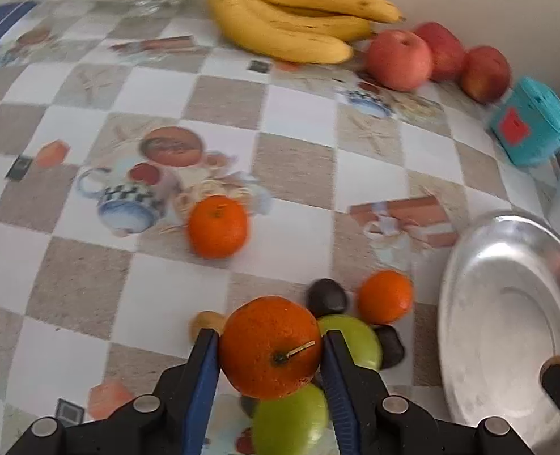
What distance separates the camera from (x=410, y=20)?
39.9 cm

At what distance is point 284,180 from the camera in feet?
0.869

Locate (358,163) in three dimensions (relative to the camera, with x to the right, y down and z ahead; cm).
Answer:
(6.6, -5.4, 28.7)

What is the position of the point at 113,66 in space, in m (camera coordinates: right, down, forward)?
(-0.165, -0.165, 0.294)

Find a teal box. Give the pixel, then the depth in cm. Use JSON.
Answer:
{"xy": [533, 123], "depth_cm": 29.9}

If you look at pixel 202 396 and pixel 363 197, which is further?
pixel 363 197

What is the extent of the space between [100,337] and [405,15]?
505 millimetres

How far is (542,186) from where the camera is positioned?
345 mm

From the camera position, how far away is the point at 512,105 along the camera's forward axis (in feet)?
1.050

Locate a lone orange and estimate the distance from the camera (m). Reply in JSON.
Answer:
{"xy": [216, 226], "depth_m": 0.203}

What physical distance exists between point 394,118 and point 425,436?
0.317 metres

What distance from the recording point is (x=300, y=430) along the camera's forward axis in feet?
0.512

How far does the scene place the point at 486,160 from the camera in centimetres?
33.3

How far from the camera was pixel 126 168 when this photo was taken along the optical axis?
246 millimetres

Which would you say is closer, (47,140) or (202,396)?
(202,396)

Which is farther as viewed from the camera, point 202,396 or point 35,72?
point 35,72

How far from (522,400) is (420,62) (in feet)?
1.098

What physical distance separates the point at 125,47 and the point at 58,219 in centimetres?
21.4

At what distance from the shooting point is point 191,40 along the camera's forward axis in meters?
0.336
